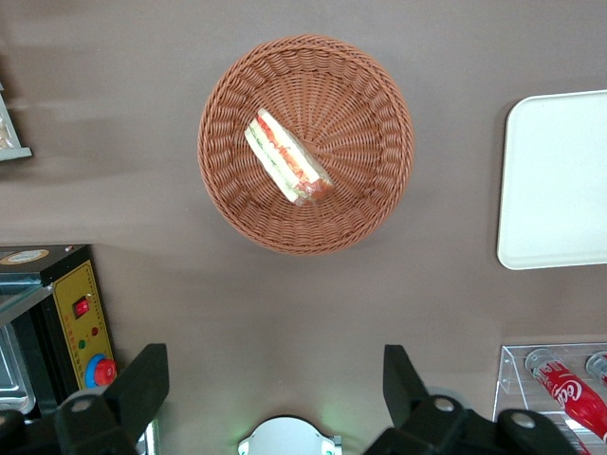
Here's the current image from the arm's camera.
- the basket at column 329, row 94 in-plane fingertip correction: 47 mm right / 185 mm up
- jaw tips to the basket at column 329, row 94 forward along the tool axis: 386 mm
